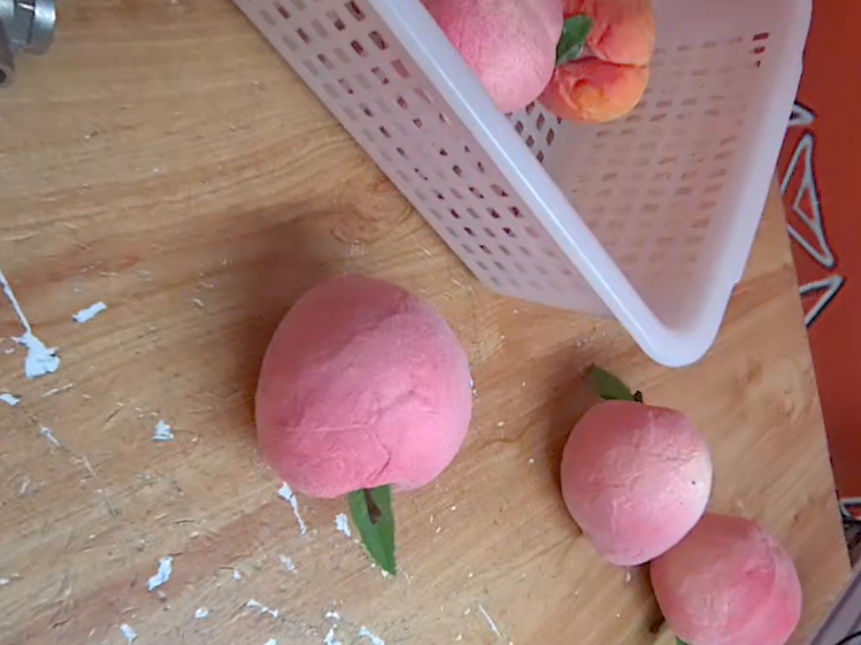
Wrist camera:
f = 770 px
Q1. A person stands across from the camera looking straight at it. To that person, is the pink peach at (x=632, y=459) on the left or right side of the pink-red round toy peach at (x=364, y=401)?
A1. left

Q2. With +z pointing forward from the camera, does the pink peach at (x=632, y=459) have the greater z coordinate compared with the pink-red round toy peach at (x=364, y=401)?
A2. yes

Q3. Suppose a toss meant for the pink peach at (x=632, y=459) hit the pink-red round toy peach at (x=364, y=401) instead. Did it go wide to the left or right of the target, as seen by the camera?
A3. left

